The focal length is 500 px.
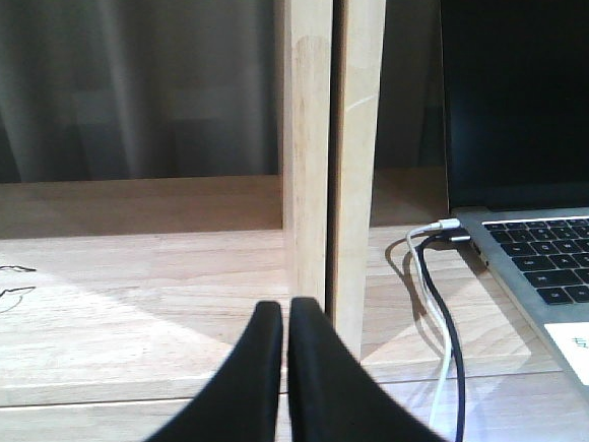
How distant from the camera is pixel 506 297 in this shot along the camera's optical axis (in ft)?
1.256

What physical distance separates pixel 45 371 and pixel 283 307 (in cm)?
15.7

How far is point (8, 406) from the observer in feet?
1.043

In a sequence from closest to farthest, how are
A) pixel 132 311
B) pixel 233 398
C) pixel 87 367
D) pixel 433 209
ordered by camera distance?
pixel 233 398 < pixel 87 367 < pixel 132 311 < pixel 433 209

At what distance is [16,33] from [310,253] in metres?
0.475

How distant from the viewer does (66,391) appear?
0.313 m

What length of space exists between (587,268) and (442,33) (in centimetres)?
23.5

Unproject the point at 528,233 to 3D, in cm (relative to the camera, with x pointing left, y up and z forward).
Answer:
(-19.9, -1.0, 43.5)

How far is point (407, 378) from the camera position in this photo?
33.3 centimetres

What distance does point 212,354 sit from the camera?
0.331 m

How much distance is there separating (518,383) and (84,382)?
0.277m

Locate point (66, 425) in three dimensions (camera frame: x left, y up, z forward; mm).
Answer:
(146, -131, 325)

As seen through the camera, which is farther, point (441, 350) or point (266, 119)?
point (266, 119)

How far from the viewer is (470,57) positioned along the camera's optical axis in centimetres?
46.1

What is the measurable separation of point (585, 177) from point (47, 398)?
0.482 m

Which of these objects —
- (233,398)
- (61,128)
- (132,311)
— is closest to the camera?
(233,398)

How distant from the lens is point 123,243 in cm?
45.1

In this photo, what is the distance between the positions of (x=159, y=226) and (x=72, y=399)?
19.3cm

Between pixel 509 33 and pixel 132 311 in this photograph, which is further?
pixel 509 33

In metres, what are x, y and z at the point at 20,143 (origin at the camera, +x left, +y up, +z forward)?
(0.333, 0.094, 0.609)

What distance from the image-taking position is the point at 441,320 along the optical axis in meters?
0.343

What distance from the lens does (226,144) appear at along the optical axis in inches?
25.41
